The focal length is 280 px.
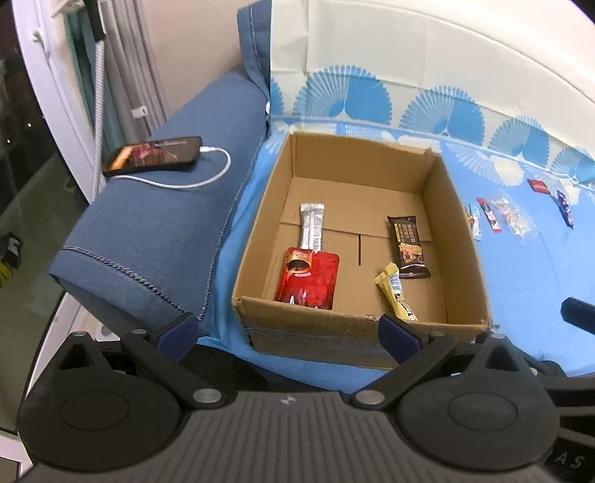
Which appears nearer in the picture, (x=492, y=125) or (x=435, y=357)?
(x=435, y=357)

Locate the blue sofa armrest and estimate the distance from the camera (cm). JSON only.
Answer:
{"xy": [163, 222], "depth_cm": 32.3}

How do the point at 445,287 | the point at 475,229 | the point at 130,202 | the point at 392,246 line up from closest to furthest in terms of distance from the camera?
the point at 130,202
the point at 445,287
the point at 392,246
the point at 475,229

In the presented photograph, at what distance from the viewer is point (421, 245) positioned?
0.429 m

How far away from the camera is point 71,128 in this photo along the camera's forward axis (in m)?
0.716

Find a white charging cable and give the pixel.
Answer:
[191,186]

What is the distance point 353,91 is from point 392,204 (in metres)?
0.364

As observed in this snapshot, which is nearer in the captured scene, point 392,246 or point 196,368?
point 196,368

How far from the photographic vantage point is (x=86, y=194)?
2.951 ft

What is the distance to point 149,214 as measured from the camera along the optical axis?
318 mm

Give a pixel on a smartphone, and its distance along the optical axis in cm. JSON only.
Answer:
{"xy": [153, 159], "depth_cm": 36.2}

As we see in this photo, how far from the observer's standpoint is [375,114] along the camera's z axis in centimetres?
67.0

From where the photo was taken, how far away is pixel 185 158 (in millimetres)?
365

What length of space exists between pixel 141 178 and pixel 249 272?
208 mm

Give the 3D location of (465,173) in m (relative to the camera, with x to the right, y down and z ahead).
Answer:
(0.453, -0.195, 0.594)

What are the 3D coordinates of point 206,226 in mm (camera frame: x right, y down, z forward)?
(-120, -32, 387)

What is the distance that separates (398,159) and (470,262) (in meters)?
0.247

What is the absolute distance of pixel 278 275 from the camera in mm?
403

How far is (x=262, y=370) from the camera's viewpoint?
0.349 metres

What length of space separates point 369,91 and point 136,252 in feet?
2.187
